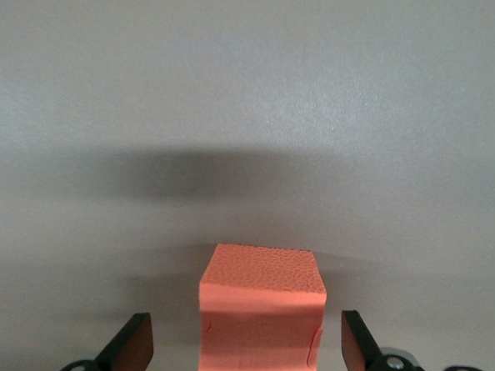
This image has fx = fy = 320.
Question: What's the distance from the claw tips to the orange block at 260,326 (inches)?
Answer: 0.4 inches.

